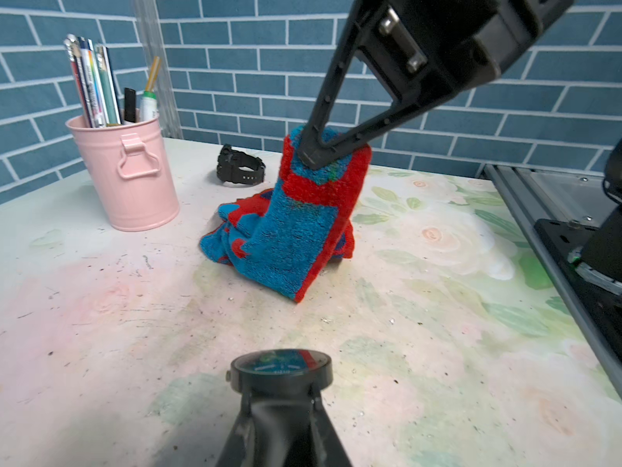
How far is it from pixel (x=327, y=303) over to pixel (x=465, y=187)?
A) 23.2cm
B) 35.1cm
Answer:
B
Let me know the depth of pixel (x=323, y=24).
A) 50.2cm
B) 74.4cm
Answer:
A
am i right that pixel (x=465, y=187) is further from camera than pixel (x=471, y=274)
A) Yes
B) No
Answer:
A
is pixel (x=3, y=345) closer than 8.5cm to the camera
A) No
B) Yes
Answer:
A
